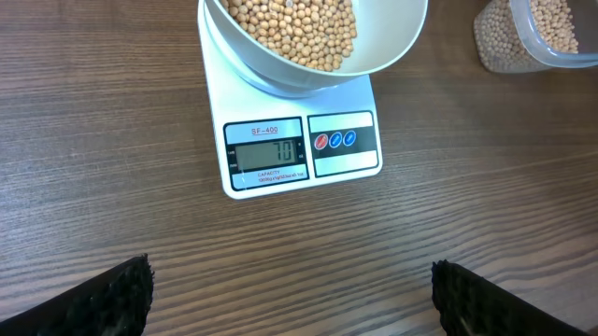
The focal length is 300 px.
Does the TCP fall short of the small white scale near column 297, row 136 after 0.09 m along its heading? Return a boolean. True
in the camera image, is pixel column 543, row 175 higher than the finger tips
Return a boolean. True
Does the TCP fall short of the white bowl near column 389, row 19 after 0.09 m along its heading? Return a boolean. True
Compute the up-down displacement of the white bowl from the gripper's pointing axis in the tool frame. 0.074 m up
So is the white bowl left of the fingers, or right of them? Right
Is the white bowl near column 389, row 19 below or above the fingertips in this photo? Above
